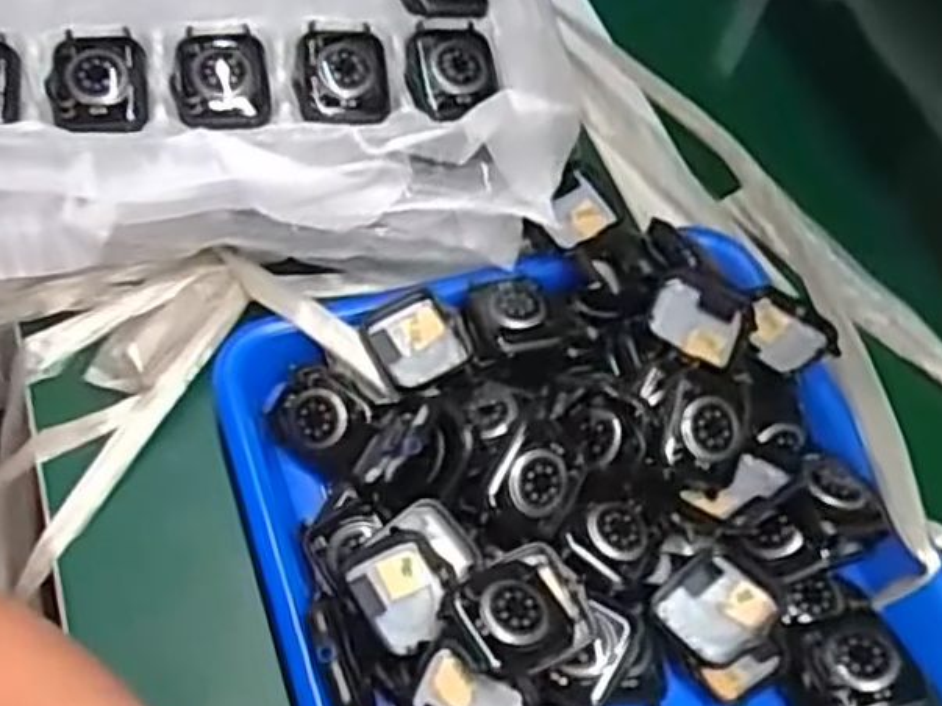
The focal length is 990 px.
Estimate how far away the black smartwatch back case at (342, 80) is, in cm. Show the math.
Edges: (343, 29), (343, 124)
Actual span ≈ 4.0 cm
Span in the image = 124 - 29 = 95 px
Distance from the camera = focal length × actual span / span in the image = 990 × 4.0 / 95 = 41.7 cm
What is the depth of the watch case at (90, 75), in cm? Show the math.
Edges: (45, 84), (147, 84)
Actual span ≈ 4.1 cm
Span in the image = 147 - 45 = 102 px
Distance from the camera = focal length × actual span / span in the image = 990 × 4.1 / 102 = 39.8 cm
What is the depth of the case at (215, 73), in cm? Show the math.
Edges: (223, 32), (223, 130)
Actual span ≈ 4.1 cm
Span in the image = 130 - 32 = 98 px
Distance from the camera = focal length × actual span / span in the image = 990 × 4.1 / 98 = 41.4 cm
